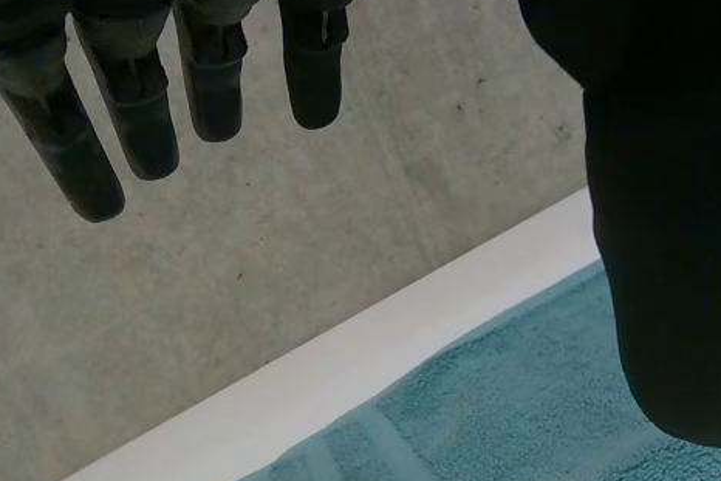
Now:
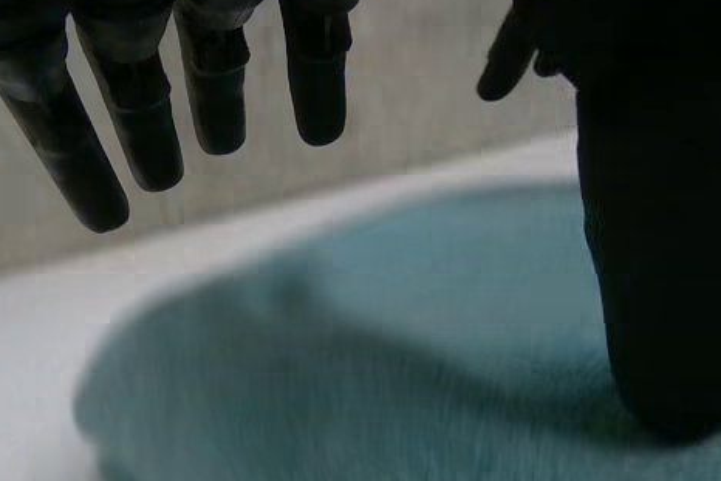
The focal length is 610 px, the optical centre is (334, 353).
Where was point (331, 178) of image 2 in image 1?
[557, 188]
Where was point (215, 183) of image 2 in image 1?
[460, 219]
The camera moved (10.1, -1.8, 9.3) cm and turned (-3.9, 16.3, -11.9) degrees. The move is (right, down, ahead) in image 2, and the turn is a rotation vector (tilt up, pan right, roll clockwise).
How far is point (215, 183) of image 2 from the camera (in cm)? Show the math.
In image 1: (460, 219)
Lens distortion: small
With the camera's turn undone = (460, 219) rotated by (3.9, -16.3, 11.9) degrees = (315, 189)
Shift in x = 315 - 215 = 100 px
Pixels from centre = 315 - 334 = -19 px
Depth = (focal length · move right - pixels from centre · move ahead) / shift = (610 · 10.1 - (-19) · 9.3) / 100 = (6161 - (-176.7)) / 100 = 6337.7 / 100 = 63.4 cm
